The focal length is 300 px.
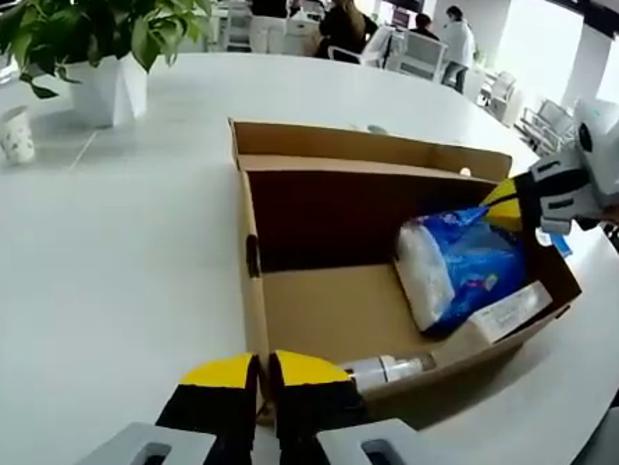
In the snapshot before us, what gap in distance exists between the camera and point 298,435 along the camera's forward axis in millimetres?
63

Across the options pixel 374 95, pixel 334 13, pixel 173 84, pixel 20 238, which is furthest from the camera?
pixel 334 13

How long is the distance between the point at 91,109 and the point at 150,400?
44.8 centimetres

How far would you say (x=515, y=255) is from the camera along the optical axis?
226 mm

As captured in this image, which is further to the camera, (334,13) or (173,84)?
(334,13)

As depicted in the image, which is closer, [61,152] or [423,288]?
[423,288]

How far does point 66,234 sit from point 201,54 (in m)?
0.821

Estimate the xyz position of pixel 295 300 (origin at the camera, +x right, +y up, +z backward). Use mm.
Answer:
(-11, -55, -236)

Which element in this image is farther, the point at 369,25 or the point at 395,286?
the point at 369,25

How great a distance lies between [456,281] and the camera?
21.9 cm

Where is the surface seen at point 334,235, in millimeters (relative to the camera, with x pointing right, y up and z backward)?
(22, -3, -260)

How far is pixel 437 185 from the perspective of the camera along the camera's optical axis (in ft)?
0.823

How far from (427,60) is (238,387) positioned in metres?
3.359

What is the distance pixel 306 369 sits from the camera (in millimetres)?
99

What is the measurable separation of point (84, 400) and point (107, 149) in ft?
1.151

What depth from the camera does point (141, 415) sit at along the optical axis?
143 mm

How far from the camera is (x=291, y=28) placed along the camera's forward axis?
2391 mm

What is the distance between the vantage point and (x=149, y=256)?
236 millimetres

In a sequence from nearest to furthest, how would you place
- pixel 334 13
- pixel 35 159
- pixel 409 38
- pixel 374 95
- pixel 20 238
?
pixel 20 238
pixel 35 159
pixel 374 95
pixel 334 13
pixel 409 38

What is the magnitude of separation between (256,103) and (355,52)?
89.35 inches

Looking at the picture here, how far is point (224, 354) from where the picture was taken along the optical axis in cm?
19.1

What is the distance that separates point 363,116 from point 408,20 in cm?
359.1

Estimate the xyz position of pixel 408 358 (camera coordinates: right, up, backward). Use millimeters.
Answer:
(78, -95, -200)
